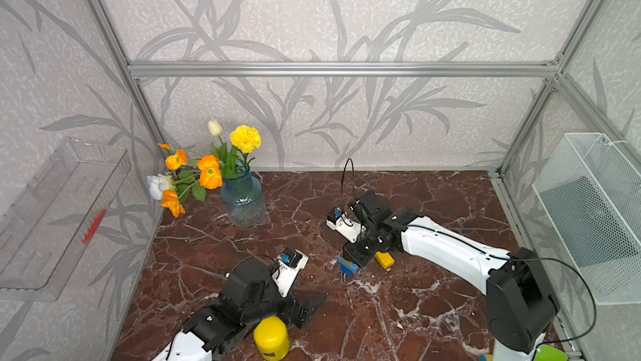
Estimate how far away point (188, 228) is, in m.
1.078
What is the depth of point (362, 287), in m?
0.953
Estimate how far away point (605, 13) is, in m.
0.827
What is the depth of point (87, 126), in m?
0.840
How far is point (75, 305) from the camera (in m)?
0.795
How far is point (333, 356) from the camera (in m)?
0.837
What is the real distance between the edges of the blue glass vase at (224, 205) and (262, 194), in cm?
11.1
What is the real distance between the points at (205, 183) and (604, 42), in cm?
99.5
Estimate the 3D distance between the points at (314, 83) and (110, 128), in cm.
57.1
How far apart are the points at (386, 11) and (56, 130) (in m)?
0.810
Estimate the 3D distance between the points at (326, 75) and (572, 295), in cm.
91.8
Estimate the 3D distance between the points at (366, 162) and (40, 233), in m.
0.945
